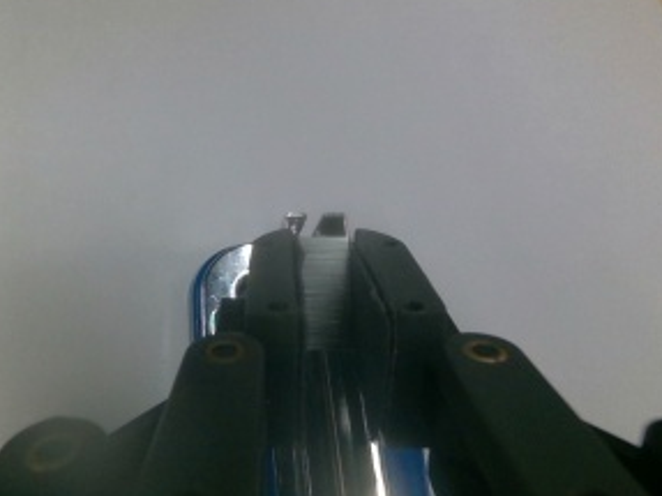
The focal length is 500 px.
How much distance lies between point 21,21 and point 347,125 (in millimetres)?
124

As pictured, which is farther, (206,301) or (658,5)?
(658,5)

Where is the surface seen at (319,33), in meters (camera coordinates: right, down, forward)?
(-0.005, -0.084, 0.195)

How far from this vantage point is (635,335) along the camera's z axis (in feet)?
0.556

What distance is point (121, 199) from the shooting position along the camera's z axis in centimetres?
15.0

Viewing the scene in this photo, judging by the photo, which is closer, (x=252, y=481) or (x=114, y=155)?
(x=252, y=481)

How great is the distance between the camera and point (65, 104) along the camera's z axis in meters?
0.159

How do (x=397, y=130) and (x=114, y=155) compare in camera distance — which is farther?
(x=397, y=130)

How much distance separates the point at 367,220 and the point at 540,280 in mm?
59

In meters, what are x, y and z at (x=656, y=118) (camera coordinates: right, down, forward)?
(0.129, -0.052, 0.212)

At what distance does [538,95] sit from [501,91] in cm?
1.5

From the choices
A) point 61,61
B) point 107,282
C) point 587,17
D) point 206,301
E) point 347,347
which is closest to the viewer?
point 347,347

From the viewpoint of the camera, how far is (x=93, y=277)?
0.138 metres

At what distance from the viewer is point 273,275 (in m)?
0.087

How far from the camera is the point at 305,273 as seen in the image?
0.323ft

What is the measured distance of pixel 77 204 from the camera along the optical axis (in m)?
0.146

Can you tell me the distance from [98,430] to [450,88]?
0.583ft

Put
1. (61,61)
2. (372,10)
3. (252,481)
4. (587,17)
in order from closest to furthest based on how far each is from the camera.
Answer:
(252,481)
(61,61)
(372,10)
(587,17)

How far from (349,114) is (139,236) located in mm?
86

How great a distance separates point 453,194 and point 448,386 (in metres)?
0.117

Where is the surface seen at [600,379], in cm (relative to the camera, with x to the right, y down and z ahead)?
(8.1, 4.0, 16.1)

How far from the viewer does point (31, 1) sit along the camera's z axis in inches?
6.82

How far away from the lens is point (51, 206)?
14.4 centimetres
